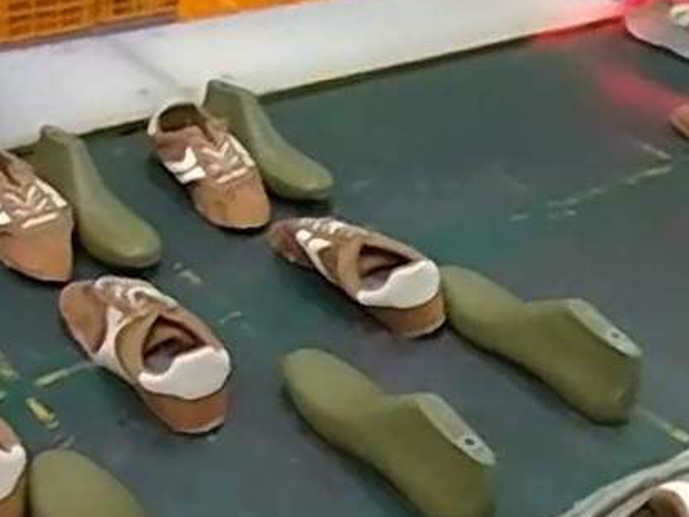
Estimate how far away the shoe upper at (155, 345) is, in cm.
110.6
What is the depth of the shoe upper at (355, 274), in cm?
124.6
